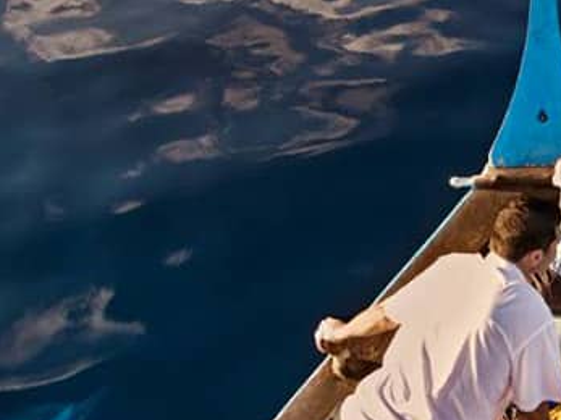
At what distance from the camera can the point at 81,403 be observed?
28.8ft

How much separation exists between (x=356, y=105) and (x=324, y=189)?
1.87 m

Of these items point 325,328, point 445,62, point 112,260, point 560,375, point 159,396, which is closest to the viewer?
point 560,375

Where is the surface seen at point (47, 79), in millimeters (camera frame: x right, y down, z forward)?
(-3283, -1938, 13908)

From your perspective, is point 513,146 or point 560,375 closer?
point 560,375

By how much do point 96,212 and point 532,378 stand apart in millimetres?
7844

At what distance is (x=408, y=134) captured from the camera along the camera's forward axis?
1132 cm

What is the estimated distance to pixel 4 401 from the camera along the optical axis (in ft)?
29.7

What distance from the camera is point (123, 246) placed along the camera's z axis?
34.6 feet

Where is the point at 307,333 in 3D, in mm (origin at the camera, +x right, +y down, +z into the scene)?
(342, 1338, 8966)

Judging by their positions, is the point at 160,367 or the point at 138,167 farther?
the point at 138,167

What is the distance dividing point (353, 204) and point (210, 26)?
5288mm

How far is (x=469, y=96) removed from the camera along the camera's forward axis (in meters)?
11.8

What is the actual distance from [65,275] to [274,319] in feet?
8.46

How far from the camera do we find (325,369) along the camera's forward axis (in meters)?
6.56

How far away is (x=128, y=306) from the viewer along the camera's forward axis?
9.76m

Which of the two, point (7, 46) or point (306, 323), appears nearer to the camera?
point (306, 323)

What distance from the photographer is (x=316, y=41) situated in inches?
534

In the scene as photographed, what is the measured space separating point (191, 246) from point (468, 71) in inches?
197

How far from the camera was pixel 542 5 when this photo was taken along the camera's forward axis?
9.20 meters

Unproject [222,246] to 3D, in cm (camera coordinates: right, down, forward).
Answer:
(-59, 45, 1024)

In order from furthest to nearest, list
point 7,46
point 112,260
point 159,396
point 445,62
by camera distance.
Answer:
point 7,46
point 445,62
point 112,260
point 159,396

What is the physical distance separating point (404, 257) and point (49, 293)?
156 inches
